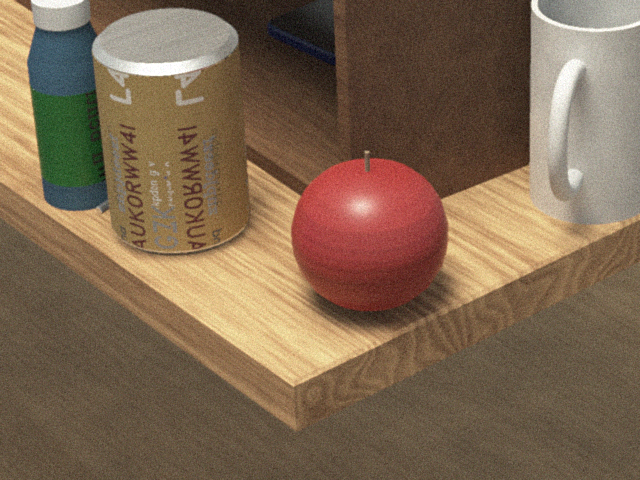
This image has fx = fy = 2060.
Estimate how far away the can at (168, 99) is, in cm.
106.3
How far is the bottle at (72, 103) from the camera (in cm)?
114.1
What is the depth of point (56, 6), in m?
1.061
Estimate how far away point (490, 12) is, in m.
1.073
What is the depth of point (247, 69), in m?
1.233
